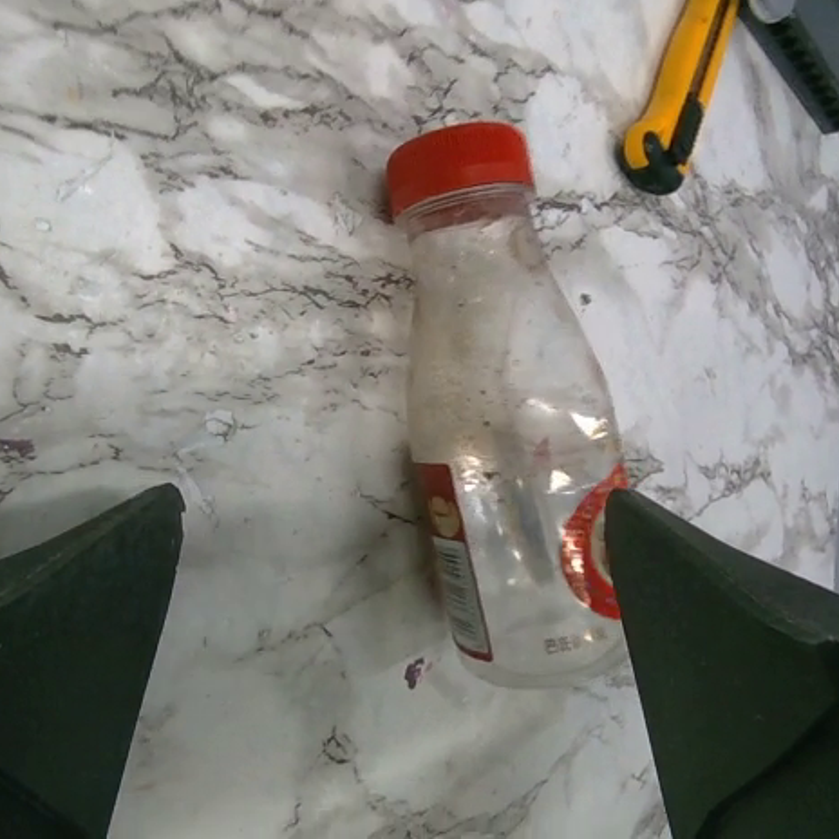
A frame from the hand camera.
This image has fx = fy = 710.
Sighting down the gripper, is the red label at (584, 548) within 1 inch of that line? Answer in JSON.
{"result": false}

